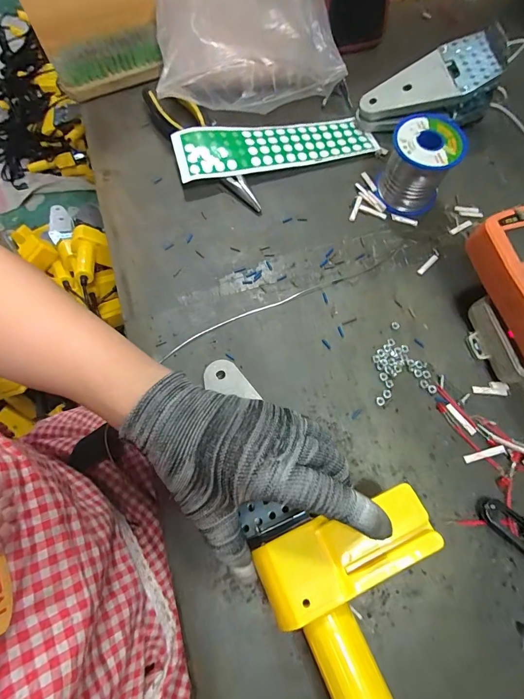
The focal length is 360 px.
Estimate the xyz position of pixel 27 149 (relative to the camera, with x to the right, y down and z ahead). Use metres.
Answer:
(-0.863, -0.734, 1.327)

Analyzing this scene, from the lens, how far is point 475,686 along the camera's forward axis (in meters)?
0.246

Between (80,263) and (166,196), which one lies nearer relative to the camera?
(166,196)

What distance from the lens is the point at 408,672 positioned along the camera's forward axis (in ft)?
0.807

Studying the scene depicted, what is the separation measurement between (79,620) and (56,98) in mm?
1620

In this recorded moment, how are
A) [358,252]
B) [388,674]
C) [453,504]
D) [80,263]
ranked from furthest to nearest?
1. [80,263]
2. [358,252]
3. [453,504]
4. [388,674]

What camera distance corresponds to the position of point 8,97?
55.45 inches

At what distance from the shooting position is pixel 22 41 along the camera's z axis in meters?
1.399

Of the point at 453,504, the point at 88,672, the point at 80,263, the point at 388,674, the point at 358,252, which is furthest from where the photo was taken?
the point at 80,263

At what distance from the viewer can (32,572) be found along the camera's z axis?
0.654ft

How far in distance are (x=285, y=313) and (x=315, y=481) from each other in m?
0.172

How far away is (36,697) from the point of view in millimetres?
167

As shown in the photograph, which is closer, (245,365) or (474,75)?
(245,365)

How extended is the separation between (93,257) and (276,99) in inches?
19.15

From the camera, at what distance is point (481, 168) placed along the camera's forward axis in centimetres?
40.4

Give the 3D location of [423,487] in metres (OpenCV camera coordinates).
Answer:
(0.129, 0.110, 0.287)

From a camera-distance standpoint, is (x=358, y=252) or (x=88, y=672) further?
(x=358, y=252)

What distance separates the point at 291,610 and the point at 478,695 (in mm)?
155

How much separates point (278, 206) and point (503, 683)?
0.427 m

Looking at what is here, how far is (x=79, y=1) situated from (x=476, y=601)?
67.7 centimetres

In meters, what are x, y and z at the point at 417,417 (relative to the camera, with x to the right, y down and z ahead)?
(0.132, 0.058, 0.306)

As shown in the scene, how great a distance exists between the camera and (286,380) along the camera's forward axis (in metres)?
0.313

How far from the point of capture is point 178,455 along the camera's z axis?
21.9 centimetres
